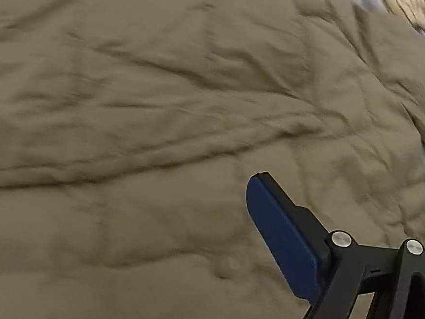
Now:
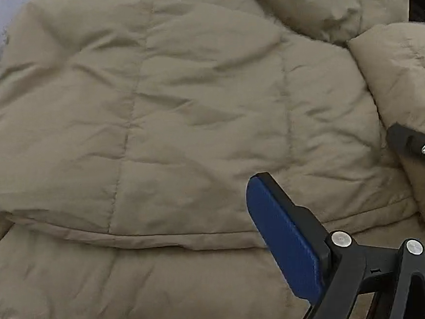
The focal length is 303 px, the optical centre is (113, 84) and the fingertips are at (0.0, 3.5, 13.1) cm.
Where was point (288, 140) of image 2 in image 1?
[73, 76]
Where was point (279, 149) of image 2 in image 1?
[63, 86]
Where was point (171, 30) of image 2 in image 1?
out of view
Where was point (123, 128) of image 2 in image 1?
out of view
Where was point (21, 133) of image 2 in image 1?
out of view
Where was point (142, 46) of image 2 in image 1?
out of view
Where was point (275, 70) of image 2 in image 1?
[68, 16]
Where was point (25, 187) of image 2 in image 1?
out of view
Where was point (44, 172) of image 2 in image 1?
out of view
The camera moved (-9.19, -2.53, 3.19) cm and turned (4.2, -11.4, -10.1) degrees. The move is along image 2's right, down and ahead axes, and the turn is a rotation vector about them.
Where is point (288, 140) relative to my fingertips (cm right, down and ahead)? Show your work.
Match in image 1: (73, 76)
Lens distortion: too large to triangulate
Depth by eye ≈ 16.1 cm
Right of the camera ≈ 10.7 cm
Down from the camera ≈ 3.4 cm
From the fingertips = (right, down, depth) - fingertips = (10.7, 3.4, 16.1) - (0.0, 3.5, 13.1) = (10.7, -0.1, 3.0) cm
Would the fingertips close on that exact spot? no
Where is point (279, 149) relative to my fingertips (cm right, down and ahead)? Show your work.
Match in image 1: (63, 86)
Lens distortion: too large to triangulate
Depth by eye ≈ 15.9 cm
Right of the camera ≈ 9.9 cm
Down from the camera ≈ 3.9 cm
From the fingertips = (right, down, depth) - fingertips = (9.9, 3.9, 15.9) - (0.0, 3.5, 13.1) = (9.9, 0.4, 2.8) cm
Would the fingertips close on that exact spot? no
